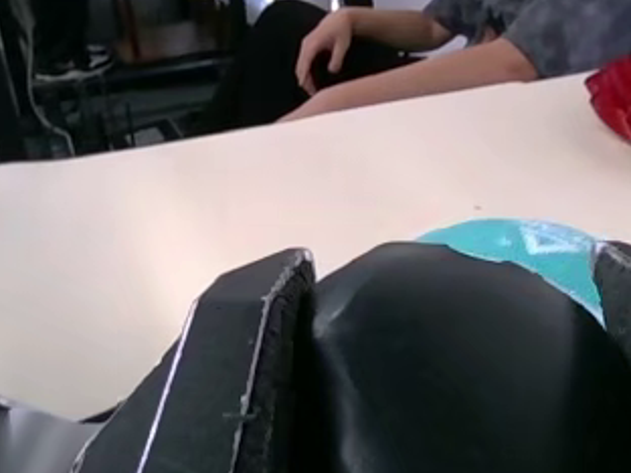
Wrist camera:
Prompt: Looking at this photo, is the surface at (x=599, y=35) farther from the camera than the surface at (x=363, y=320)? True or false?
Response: True

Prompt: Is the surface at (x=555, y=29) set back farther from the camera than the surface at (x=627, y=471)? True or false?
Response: True

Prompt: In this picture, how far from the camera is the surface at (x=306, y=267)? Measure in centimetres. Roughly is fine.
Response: 9 cm

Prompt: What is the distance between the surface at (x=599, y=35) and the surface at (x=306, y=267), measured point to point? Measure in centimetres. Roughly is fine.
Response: 105 cm

